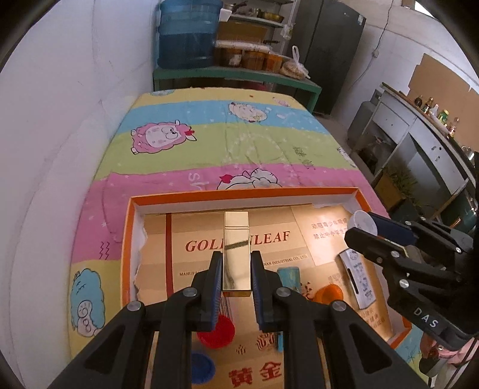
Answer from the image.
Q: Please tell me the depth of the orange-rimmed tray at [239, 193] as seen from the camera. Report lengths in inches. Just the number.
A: 7.7
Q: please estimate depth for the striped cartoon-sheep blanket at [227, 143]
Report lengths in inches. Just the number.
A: 11.6
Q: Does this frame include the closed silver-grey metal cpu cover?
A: No
